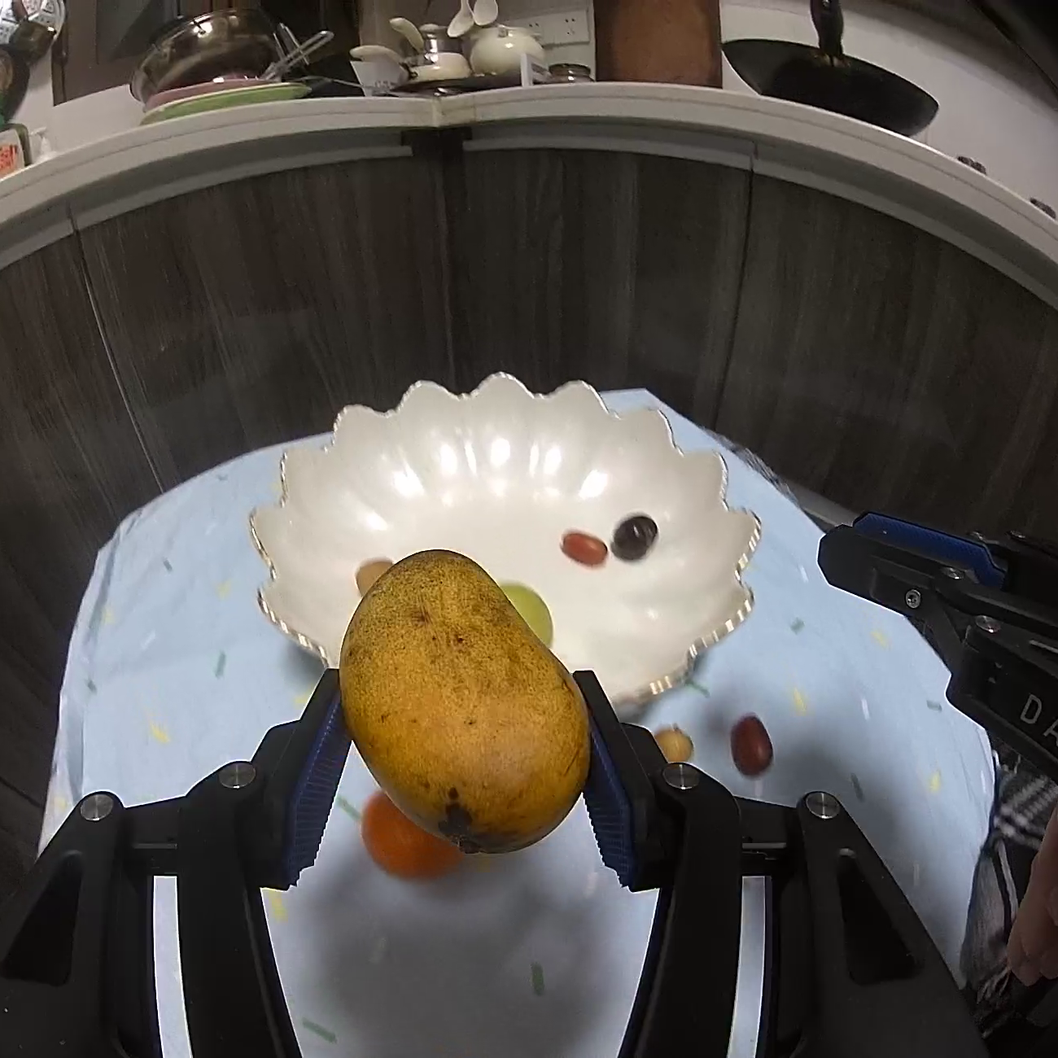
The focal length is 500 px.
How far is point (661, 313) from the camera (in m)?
0.450
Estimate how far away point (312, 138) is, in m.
0.367
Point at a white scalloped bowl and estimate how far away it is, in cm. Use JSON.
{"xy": [493, 472], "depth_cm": 37.3}
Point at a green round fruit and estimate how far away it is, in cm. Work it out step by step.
Pixel: (538, 608)
Edge pixels: (512, 582), (553, 636)
Size in pixels = √((553 − 512)² + (636 − 582)²) = 68 px
Actual size ≈ 3.3 cm
Distance = focal length × actual size ÷ size in pixels = 500 × 3.3 ÷ 68 = 24.3 cm
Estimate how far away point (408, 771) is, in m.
0.087
